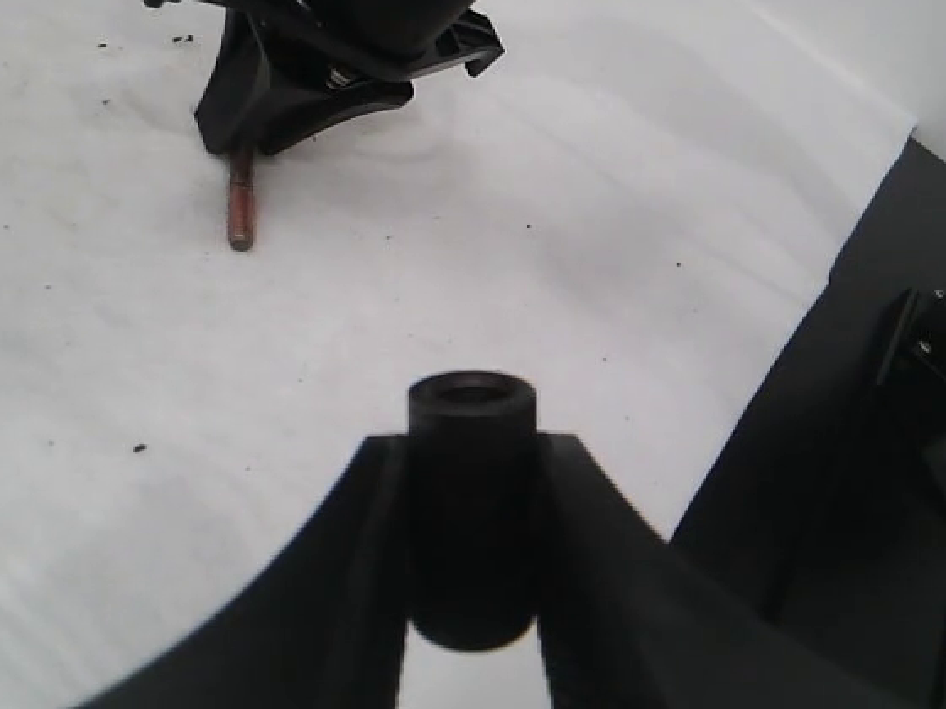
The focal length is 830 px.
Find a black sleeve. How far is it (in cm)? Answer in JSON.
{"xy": [472, 512], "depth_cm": 10.3}
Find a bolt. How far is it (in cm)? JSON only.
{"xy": [242, 213], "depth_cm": 31.2}
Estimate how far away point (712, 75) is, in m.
0.622
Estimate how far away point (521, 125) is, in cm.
45.6
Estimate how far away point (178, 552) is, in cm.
22.4
